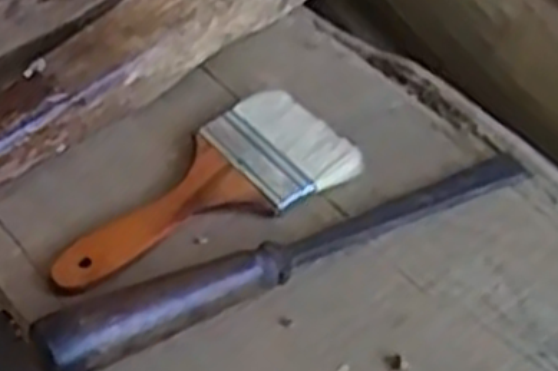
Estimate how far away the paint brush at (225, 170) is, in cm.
57.3
